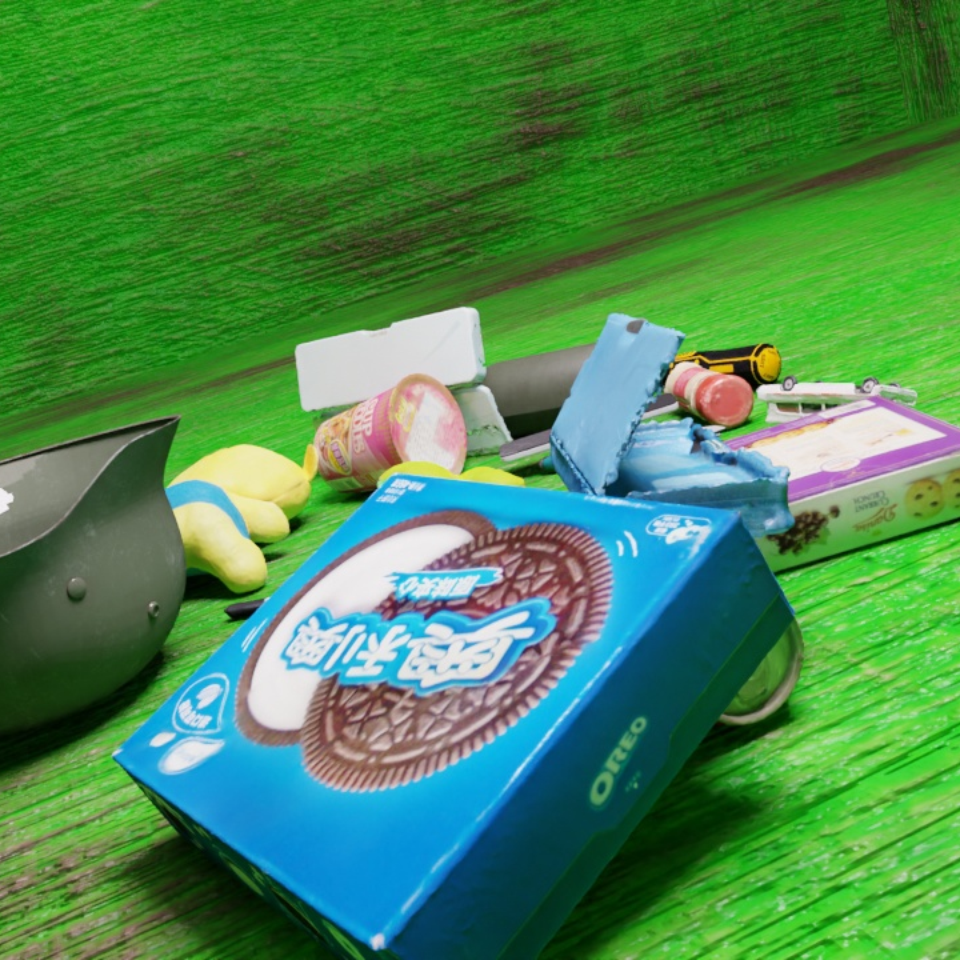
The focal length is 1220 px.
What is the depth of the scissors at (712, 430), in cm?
95.7
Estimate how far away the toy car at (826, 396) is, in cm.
86.1
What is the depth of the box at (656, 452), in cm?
64.0
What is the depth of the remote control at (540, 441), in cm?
98.3
